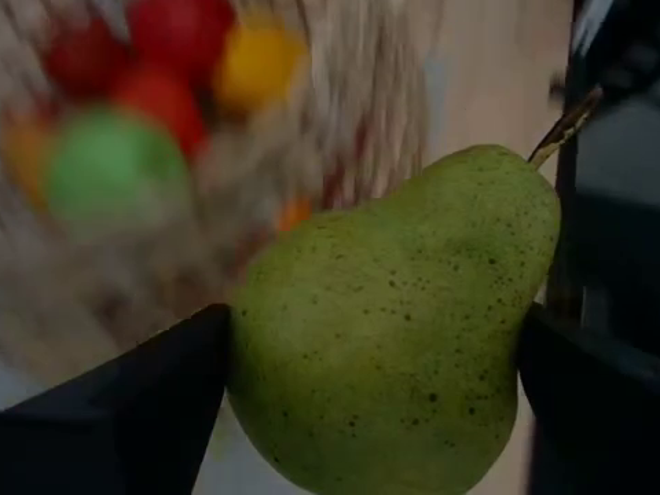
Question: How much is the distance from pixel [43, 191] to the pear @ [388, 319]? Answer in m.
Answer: 0.269

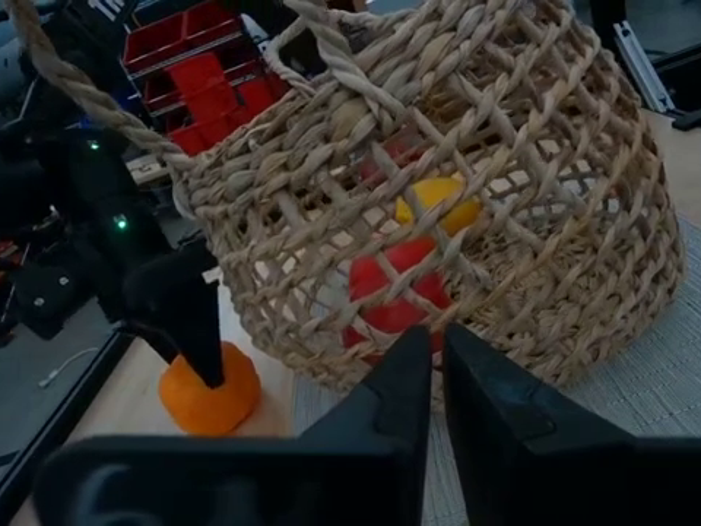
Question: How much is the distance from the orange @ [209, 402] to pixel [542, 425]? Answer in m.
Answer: 0.348

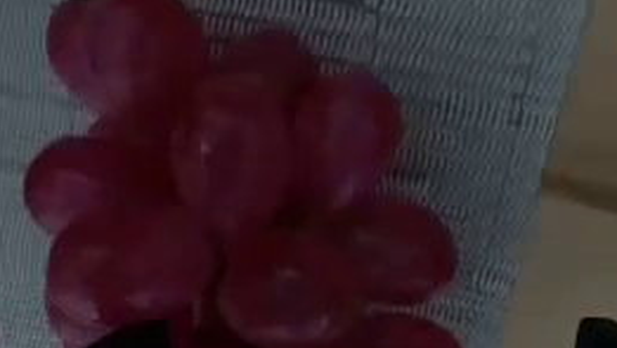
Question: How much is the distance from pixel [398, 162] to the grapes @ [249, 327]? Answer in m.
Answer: 0.042

